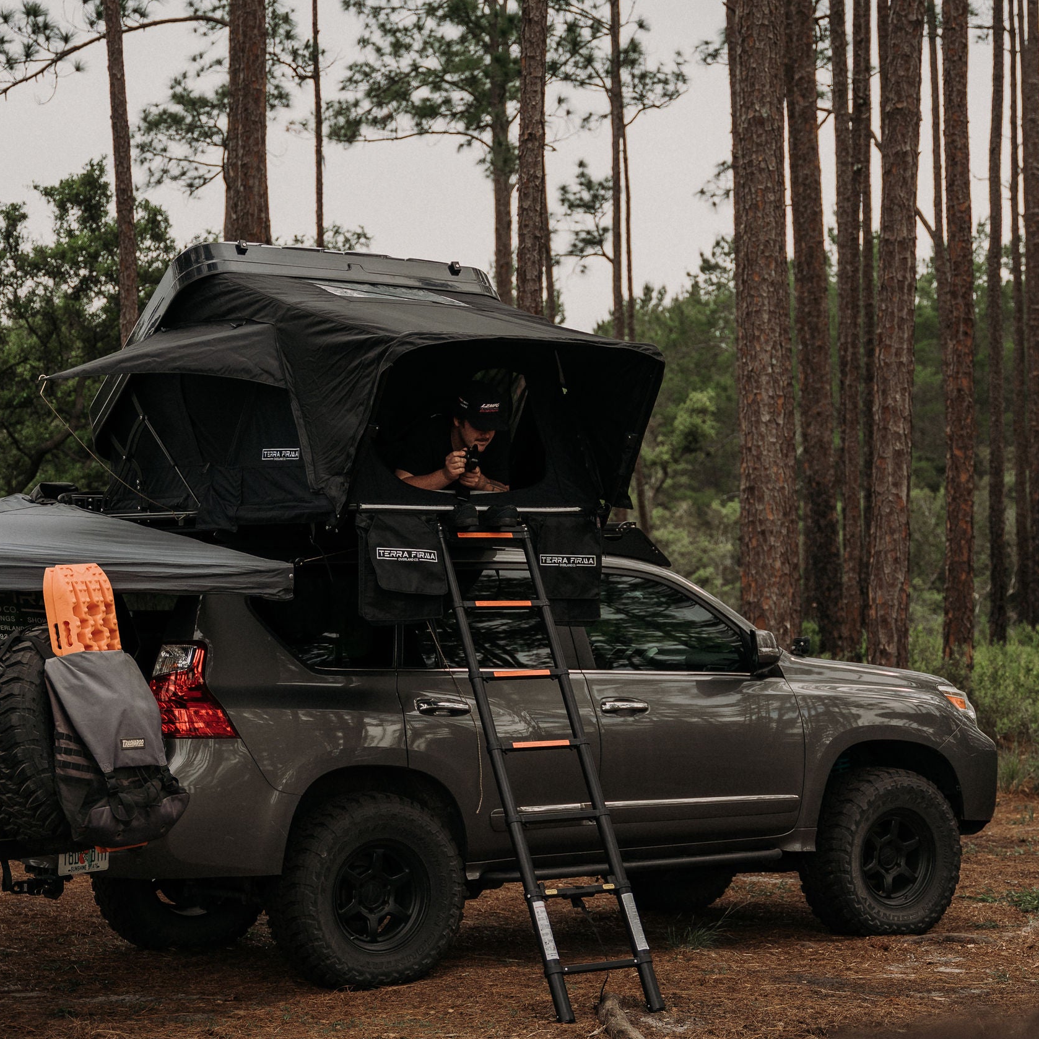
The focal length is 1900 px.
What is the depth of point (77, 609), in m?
7.16
